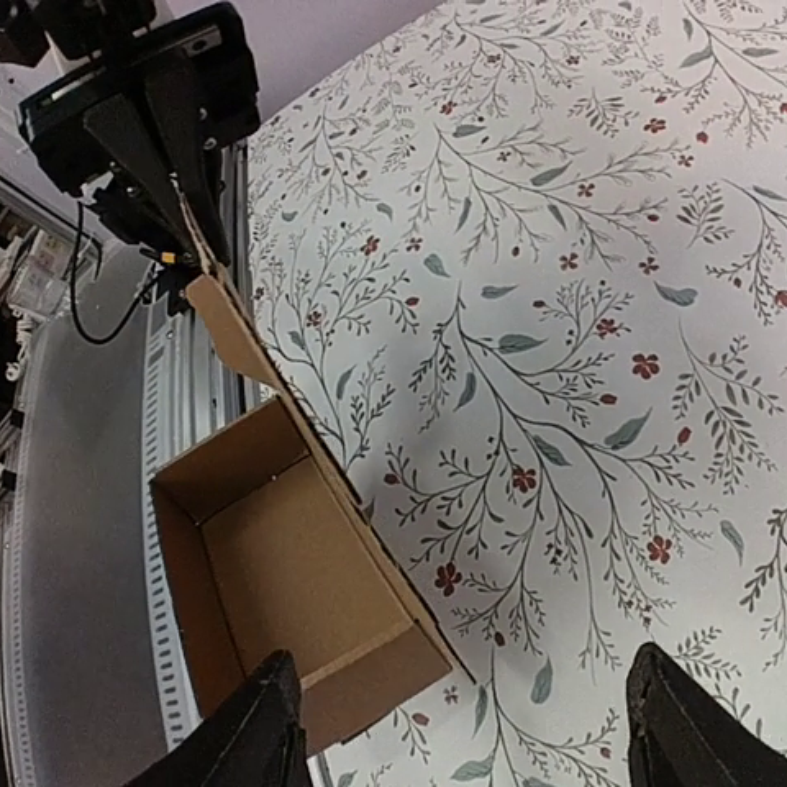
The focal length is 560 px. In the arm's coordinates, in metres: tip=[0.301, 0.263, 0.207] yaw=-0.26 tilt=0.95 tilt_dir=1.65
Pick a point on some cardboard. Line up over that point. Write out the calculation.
Cardboard: pixel (277, 564)
Where the gripper would land: (633, 641)
Gap right in the image ≈ -0.173 m
Gap up in the image ≈ 0.046 m
Image right, in the arm's axes = (cos(yaw), sin(yaw)) = (cos(-0.26), sin(-0.26)) = (0.966, -0.257)
Image up, in the arm's axes = (-sin(yaw), cos(yaw)) = (0.257, 0.966)
Move = gap right * image right + gap up * image up = -0.173 * (0.966, -0.257) + 0.046 * (0.257, 0.966) = (-0.155, 0.089) m
New position = tip + move = (0.301, 0.263) + (-0.155, 0.089) = (0.146, 0.352) m
Length of the move = sqrt((-0.155)^2 + 0.089^2) = 0.179 m
Already lined up (within 0.02 m)? 0.179 >= 0.02, so no
